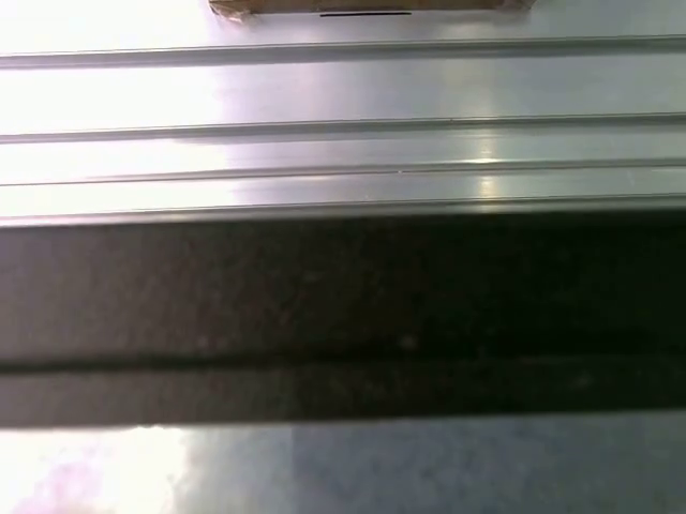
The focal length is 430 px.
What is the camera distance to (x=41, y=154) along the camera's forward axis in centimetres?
20.4

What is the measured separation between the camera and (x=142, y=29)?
205 millimetres

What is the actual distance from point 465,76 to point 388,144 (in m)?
0.050

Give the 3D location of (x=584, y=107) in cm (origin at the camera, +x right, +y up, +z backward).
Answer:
(11.9, 7.5, -20.5)

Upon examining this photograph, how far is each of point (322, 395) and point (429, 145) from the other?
0.126 metres

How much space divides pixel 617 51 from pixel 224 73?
192mm

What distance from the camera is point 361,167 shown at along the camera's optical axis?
0.674ft

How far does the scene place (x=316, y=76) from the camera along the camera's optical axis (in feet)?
0.674

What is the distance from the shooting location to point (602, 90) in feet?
0.673

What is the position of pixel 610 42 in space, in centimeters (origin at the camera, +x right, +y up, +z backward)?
(13.2, 10.7, -20.6)

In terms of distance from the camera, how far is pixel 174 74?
0.672ft

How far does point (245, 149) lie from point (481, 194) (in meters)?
0.116

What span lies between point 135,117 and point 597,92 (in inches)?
8.84

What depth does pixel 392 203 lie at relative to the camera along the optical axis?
20.5 centimetres

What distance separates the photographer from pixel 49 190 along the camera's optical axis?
0.205 m

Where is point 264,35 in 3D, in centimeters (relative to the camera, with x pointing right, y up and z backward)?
(-3.7, 11.0, -20.5)

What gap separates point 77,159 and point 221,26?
9.5 centimetres

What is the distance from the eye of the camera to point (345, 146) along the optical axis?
20.5 cm
